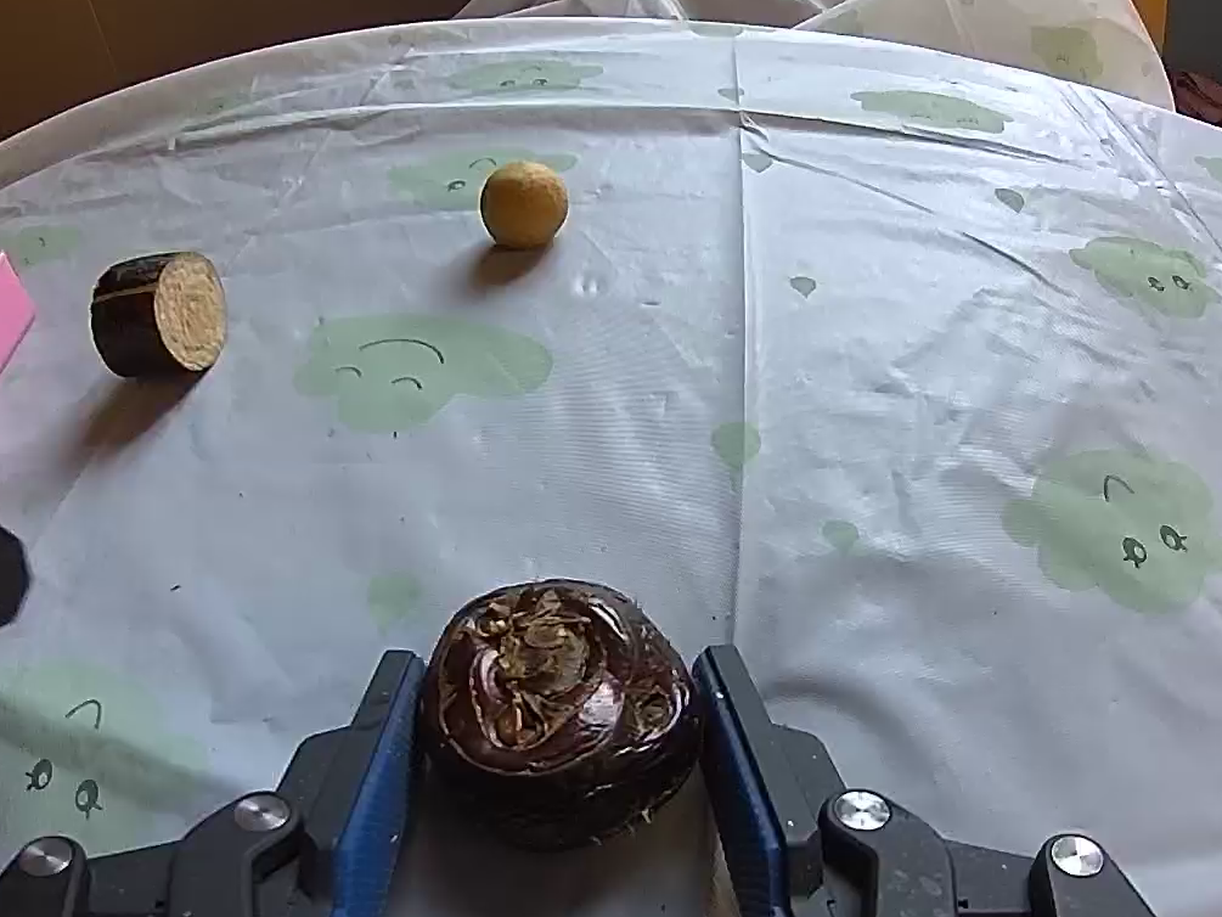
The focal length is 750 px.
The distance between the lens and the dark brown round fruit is 9.6 cm.
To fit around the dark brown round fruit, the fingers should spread 4.0 cm.
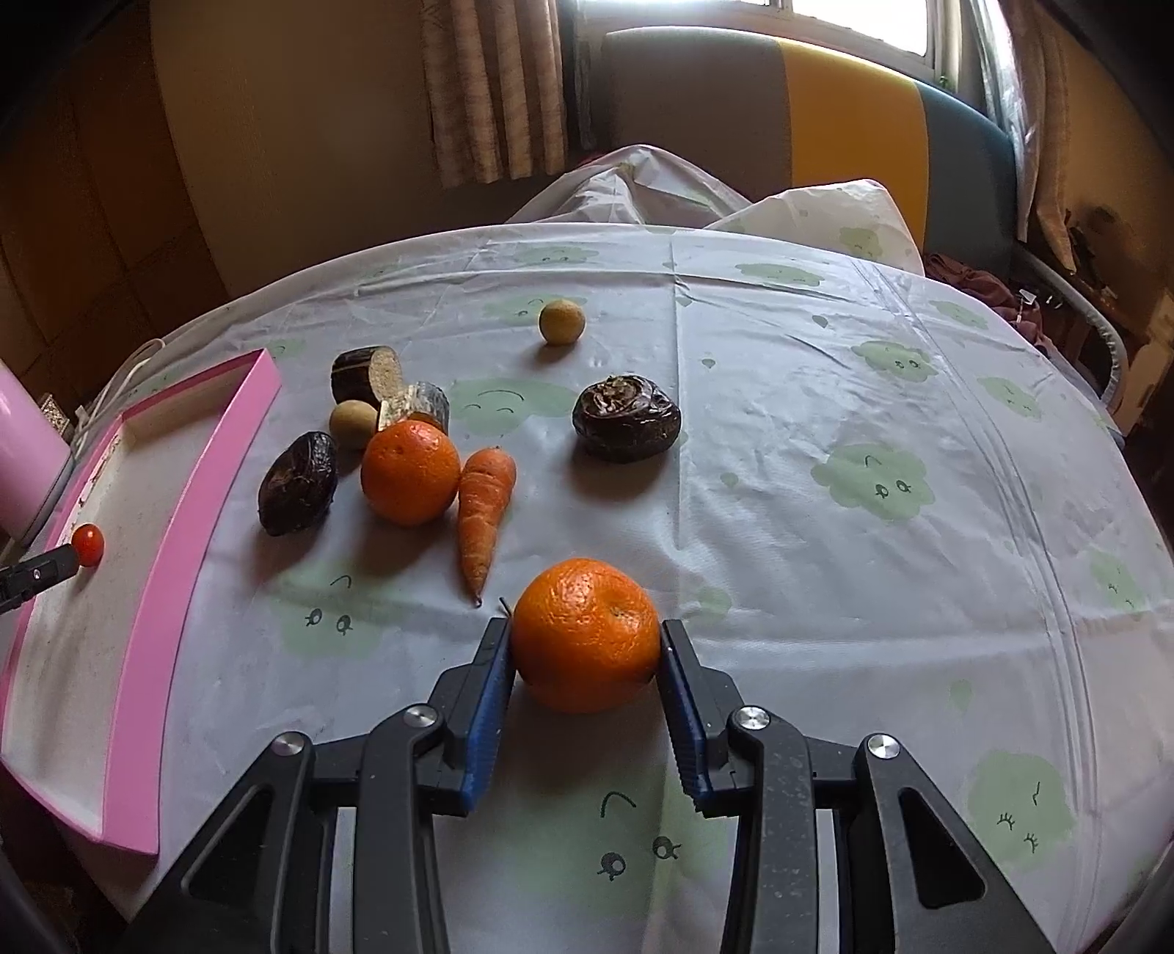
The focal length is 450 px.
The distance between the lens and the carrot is 15.5 cm.
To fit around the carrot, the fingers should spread 1.6 cm.
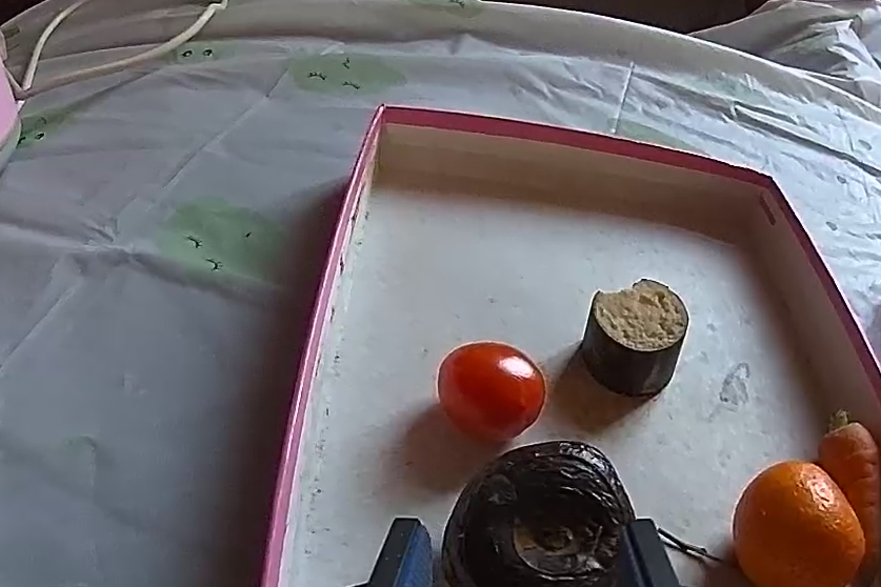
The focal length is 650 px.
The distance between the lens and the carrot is 19.1 cm.
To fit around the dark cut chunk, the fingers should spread 3.1 cm.
